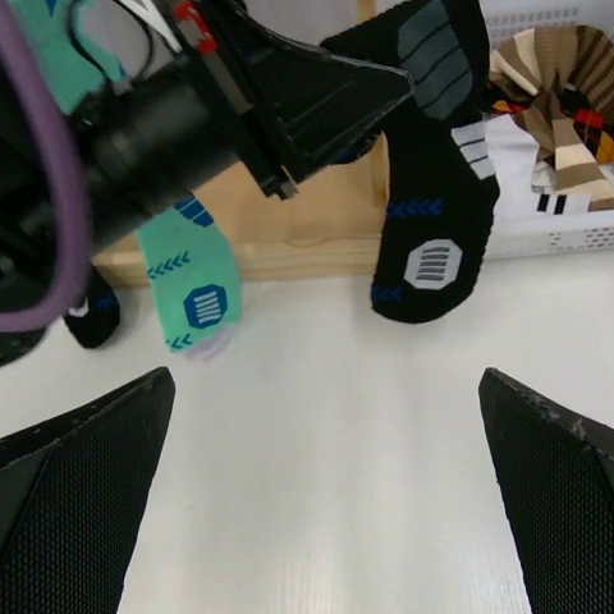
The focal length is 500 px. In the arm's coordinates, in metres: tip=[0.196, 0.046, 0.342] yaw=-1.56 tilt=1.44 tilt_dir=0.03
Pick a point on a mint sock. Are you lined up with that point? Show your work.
Mint sock: at (192, 271)
Going straight down, the gripper lands at: (385, 541)
Error right in the picture ≈ -0.165 m
Error up in the picture ≈ 0.224 m
Picture right, in the arm's axes = (cos(yaw), sin(yaw)) = (cos(-1.56), sin(-1.56)) = (0.011, -1.000)
Picture up, in the arm's axes = (-sin(yaw), cos(yaw)) = (1.000, 0.011)
Move = error right × picture right + error up × picture up = -0.165 × (0.011, -1.000) + 0.224 × (1.000, 0.011) = (0.222, 0.167) m
Target = tip + move = (0.196, 0.046) + (0.222, 0.167) = (0.418, 0.213) m
Distance to move = √(0.222² + 0.167²) = 0.278 m
Lined up (within 0.02 m)? 0.278 ≥ 0.02, so no
